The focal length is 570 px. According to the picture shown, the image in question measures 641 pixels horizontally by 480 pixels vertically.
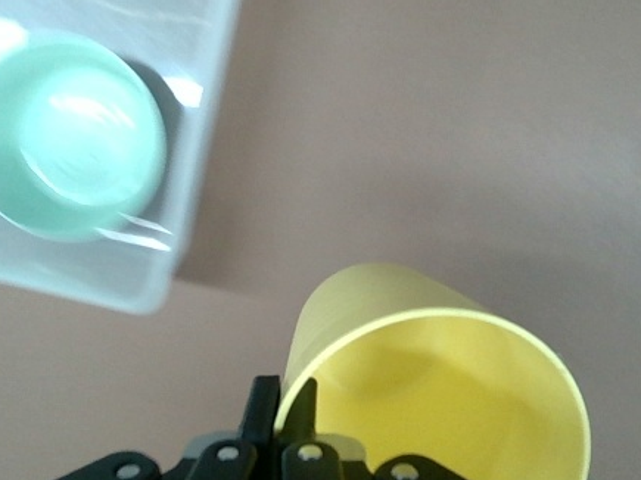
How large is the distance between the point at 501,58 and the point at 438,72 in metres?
0.043

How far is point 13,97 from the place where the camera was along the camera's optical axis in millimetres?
364

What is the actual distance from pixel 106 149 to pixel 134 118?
0.028 m

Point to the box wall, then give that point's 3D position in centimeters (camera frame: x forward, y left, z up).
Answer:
(204, 122), at (37.5, 7.7, 7.8)

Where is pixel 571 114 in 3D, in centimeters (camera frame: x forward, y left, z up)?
(38.1, -16.9, 8.5)

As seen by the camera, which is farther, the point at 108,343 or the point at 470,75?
the point at 108,343

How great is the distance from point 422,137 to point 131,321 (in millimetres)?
236

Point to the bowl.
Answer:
(64, 156)

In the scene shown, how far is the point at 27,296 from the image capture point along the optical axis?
0.395 meters

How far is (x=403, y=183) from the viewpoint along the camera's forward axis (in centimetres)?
38.6

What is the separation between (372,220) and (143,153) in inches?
6.28

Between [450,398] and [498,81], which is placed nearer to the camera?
[450,398]

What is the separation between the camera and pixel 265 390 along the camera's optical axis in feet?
0.501

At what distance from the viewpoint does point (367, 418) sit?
218 millimetres

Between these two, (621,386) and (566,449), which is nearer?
(566,449)

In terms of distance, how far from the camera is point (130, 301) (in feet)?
1.003

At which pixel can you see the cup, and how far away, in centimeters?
(439,395), 21.3 centimeters

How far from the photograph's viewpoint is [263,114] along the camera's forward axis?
1.232 ft

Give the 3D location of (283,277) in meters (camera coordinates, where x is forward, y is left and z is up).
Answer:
(0.396, 0.025, -0.026)

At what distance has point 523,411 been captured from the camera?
175 mm
